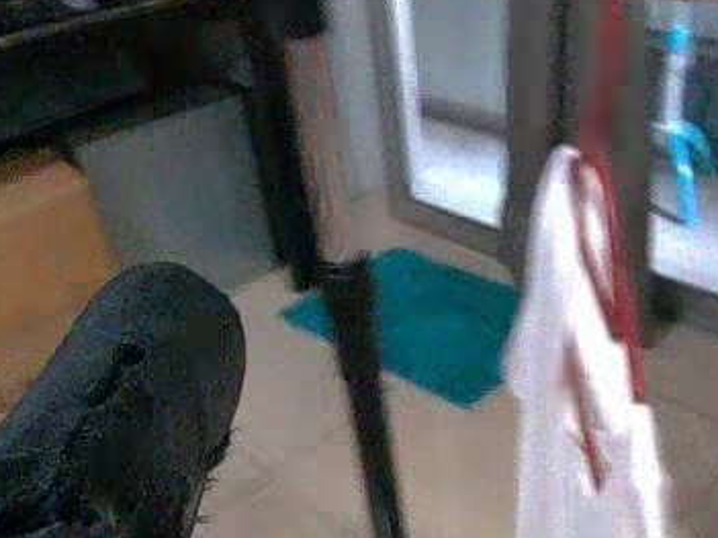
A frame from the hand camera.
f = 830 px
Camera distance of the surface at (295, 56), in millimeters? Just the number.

393

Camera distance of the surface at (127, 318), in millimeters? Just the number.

86

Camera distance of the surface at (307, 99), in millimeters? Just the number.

408

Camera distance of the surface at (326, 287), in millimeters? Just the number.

469

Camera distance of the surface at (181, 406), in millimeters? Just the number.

82

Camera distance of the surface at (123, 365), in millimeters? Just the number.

79

